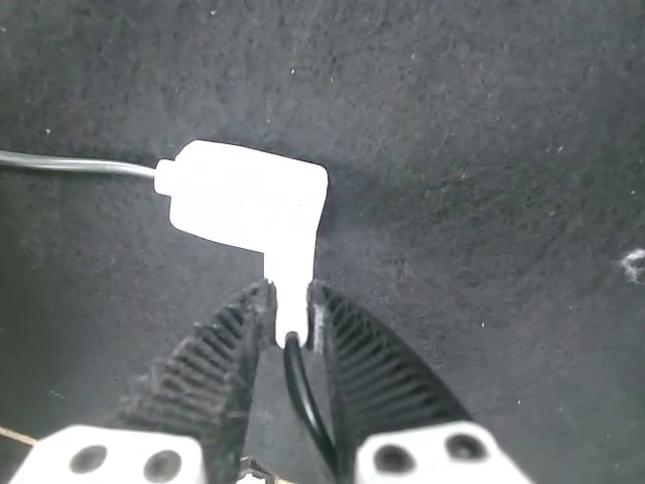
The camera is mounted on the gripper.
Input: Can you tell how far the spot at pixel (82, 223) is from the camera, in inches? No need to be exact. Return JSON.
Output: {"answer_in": 7}
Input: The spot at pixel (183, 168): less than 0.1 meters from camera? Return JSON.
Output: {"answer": false}
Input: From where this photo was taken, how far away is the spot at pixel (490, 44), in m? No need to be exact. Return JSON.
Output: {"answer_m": 0.14}
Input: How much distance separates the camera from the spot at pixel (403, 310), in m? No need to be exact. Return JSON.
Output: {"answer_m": 0.18}
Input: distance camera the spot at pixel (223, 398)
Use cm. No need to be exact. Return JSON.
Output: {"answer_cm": 9}
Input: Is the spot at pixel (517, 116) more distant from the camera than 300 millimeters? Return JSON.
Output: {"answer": false}
